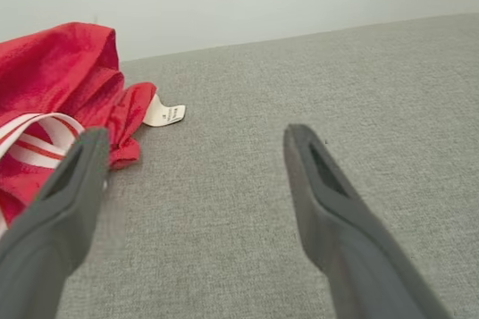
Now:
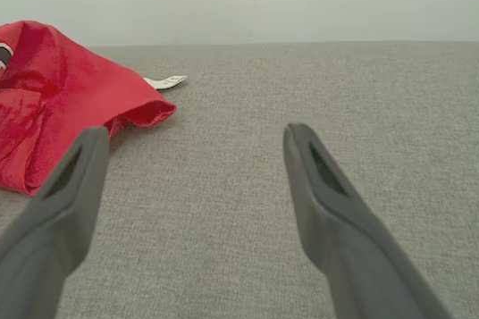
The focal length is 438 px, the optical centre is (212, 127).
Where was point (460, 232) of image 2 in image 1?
[225, 206]
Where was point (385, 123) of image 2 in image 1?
[179, 123]
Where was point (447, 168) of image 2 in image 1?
[223, 153]
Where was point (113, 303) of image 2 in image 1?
out of view
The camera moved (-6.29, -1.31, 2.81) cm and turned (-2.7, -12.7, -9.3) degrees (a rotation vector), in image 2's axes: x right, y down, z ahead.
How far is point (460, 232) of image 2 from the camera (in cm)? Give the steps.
In image 1: (225, 206)
Lens distortion: small
Without the rotation = (225, 206) rotated by (2.7, 12.7, 9.3) degrees = (312, 196)
Shift in x = 312 - 460 = -148 px
Pixels from centre = 312 - 212 = 100 px
Depth = (focal length · move right - pixels from centre · move ahead) / shift = (438 · (-6.29) - 100 · 2.81) / (-148) = (-2755.02 - 281) / (-148) = -3036.02 / (-148) = 20.5 cm
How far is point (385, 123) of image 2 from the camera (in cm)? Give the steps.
In image 1: (179, 123)
Lens distortion: small
Without the rotation = (179, 123) rotated by (2.7, 12.7, 9.3) degrees = (279, 105)
Shift in x = 279 - 385 = -106 px
Pixels from centre = 279 - 212 = 67 px
Depth = (focal length · move right - pixels from centre · move ahead) / shift = (438 · (-6.29) - 67 · 2.81) / (-106) = (-2755.02 - 188.27) / (-106) = -2943.29 / (-106) = 27.8 cm
